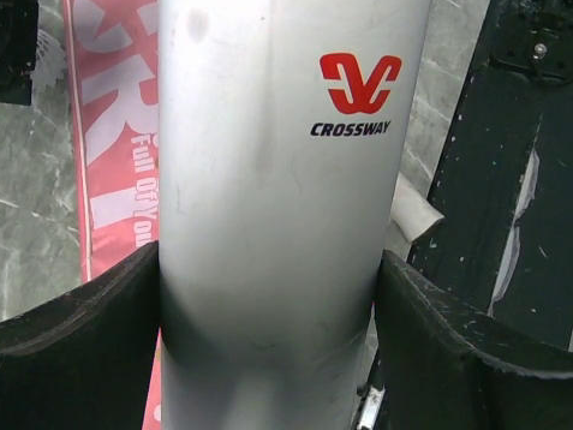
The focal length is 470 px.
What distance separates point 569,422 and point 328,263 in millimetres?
63

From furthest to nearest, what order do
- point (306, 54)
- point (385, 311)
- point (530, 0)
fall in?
point (530, 0)
point (385, 311)
point (306, 54)

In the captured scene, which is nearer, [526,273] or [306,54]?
[306,54]

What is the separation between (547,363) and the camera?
65 millimetres

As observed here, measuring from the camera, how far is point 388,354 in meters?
0.124

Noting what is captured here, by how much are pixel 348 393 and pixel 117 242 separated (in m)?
0.280

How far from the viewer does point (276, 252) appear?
104 millimetres

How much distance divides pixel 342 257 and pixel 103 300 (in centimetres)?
5.3

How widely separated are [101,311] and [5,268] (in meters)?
0.368

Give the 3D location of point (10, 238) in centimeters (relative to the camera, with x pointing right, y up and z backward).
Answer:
(-23.9, -2.0, -40.8)

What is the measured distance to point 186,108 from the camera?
0.321 ft

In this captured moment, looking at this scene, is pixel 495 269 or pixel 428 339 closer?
pixel 428 339

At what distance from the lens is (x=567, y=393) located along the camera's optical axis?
4.6 cm

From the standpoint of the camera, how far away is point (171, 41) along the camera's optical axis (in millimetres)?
97

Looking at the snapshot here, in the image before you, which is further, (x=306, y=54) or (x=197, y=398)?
(x=197, y=398)

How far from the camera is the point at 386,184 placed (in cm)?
11.1

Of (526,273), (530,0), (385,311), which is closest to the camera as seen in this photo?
(385,311)

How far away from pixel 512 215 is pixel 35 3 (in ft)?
1.245

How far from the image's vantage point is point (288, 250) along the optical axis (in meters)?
0.104

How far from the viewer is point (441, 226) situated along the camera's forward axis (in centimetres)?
35.5

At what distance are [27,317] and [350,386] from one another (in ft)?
0.293

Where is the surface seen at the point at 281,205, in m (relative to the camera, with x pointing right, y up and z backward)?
(-0.001, 0.002, -0.099)

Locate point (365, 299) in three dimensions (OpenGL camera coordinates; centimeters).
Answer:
(2.1, -2.2, -12.5)
